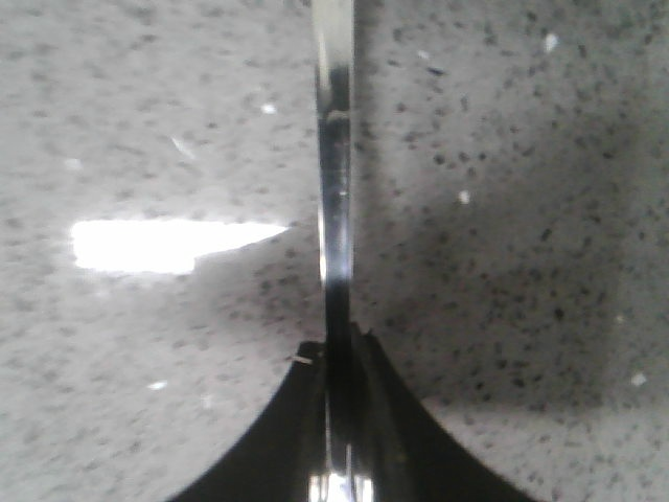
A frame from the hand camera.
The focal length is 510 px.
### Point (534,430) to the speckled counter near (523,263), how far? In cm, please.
That's roughly 4.6 centimetres.

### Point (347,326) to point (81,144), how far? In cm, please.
That's roughly 7.9 centimetres.

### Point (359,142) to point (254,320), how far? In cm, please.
That's roughly 5.3 centimetres.

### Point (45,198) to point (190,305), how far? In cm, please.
That's roughly 4.5 centimetres.

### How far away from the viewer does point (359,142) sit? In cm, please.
Roughly 12.1 centimetres.

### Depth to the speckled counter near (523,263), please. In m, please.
The speckled counter near (523,263) sits about 0.125 metres away.

